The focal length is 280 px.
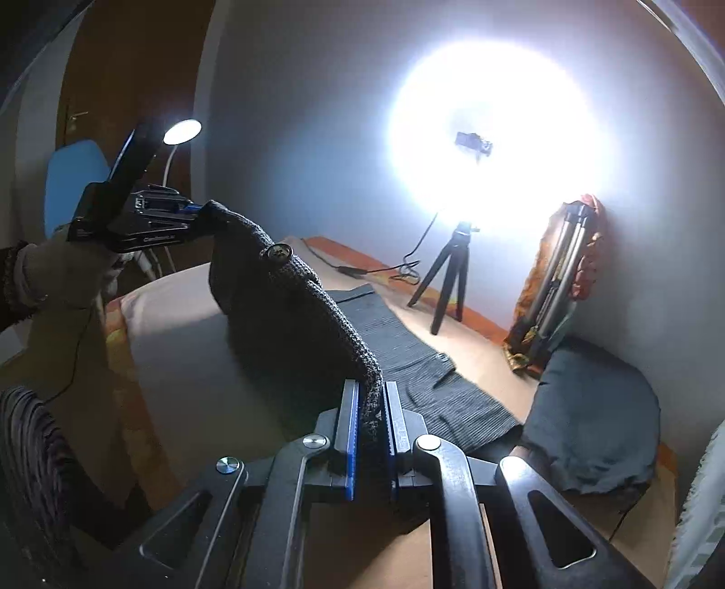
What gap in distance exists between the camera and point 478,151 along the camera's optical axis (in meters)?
0.401

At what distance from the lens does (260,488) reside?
63mm

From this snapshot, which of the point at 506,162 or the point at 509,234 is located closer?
the point at 506,162

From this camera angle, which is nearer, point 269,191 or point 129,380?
point 129,380

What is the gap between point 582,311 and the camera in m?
0.381

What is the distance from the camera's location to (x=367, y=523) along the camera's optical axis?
0.635ft

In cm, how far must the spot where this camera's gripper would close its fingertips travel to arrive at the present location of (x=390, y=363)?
24.0

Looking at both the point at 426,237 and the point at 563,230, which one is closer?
the point at 563,230

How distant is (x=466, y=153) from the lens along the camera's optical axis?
0.426 meters

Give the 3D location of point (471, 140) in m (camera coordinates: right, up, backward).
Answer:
(0.197, 0.316, -0.399)

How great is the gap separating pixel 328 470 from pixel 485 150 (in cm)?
52.2

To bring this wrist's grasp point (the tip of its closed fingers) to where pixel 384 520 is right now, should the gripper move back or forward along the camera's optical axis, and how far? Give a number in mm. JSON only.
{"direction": "forward", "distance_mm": 69}

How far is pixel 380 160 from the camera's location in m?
0.587

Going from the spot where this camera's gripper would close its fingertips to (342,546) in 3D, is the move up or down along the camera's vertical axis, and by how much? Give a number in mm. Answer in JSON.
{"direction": "down", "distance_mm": 161}

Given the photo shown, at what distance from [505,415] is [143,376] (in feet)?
1.424

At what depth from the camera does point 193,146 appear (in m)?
1.231

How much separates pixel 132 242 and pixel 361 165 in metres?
0.600

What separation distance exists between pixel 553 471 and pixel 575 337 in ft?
0.916

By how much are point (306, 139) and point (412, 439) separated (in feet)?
2.927

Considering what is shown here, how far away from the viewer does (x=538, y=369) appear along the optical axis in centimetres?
39.7

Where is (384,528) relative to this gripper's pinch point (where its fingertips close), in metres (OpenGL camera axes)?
(0.019, -0.156, -0.063)

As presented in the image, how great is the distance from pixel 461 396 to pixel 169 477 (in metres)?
0.321

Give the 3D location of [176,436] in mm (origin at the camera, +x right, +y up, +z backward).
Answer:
(-194, -128, -219)

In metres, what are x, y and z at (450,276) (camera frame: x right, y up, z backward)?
(0.146, 0.062, -0.436)

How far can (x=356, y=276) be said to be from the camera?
601 millimetres

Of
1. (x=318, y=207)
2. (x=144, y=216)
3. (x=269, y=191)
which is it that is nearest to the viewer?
(x=144, y=216)

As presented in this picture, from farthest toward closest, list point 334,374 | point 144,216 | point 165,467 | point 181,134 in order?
point 181,134, point 165,467, point 144,216, point 334,374
